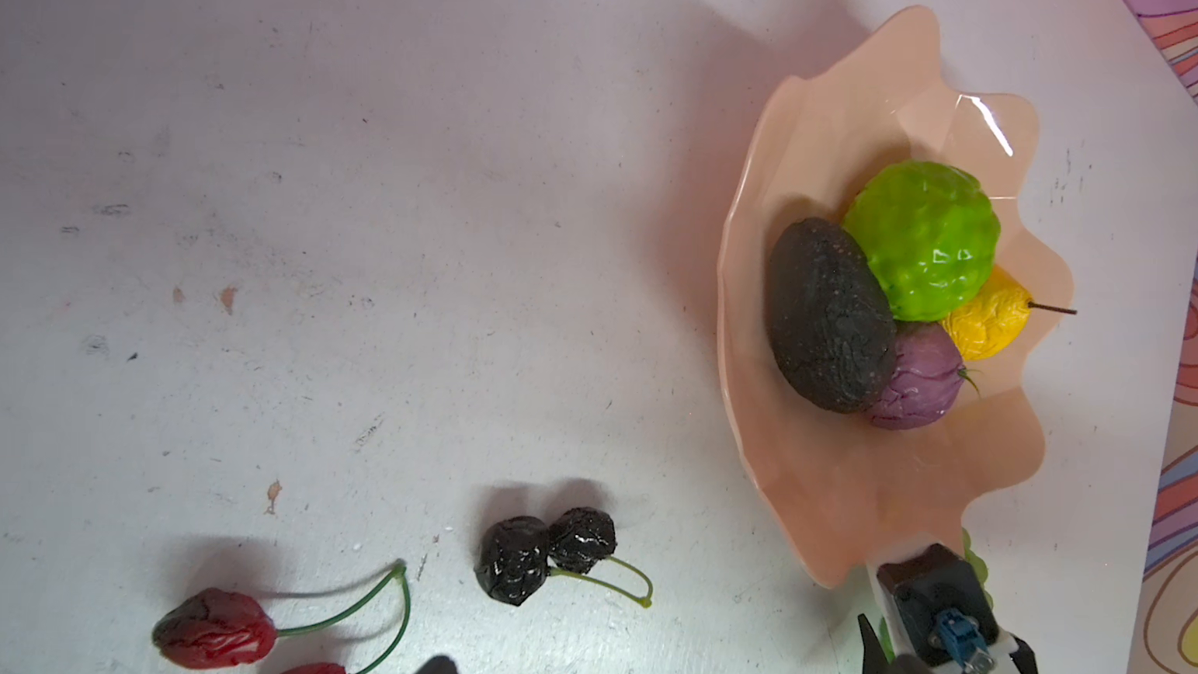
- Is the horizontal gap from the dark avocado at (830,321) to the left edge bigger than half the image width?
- Yes
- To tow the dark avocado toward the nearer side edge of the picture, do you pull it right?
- Yes
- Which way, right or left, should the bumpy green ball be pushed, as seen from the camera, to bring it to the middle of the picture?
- Left
